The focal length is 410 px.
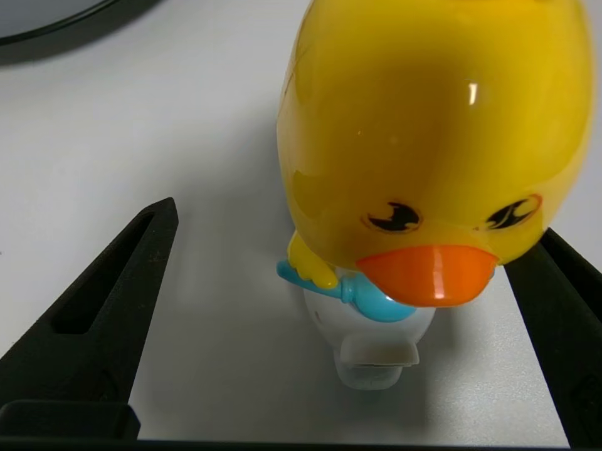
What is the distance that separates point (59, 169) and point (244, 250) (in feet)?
0.29

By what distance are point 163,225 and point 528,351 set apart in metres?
0.13

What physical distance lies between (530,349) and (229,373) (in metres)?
0.11

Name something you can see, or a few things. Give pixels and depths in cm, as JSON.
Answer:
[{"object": "duck", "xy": [353, 225], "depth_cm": 6.1}]

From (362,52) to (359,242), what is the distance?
0.088ft

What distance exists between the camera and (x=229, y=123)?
180 millimetres

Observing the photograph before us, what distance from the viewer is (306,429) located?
0.13 metres

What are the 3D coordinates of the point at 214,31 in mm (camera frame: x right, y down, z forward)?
(-43, -95, 200)

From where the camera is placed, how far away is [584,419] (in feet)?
0.27

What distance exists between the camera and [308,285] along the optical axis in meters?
0.10

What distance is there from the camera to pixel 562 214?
164mm

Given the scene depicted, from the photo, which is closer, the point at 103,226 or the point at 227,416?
the point at 227,416

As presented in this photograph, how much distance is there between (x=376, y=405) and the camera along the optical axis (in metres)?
0.14

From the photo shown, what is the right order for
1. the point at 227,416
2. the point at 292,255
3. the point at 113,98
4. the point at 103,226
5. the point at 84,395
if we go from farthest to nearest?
the point at 113,98, the point at 103,226, the point at 227,416, the point at 292,255, the point at 84,395

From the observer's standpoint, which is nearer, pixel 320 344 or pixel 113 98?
pixel 320 344

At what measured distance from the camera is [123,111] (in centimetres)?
18.3

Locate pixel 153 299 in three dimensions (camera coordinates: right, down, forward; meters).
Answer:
(-0.040, 0.020, 0.109)

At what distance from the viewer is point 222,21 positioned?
20.2 centimetres
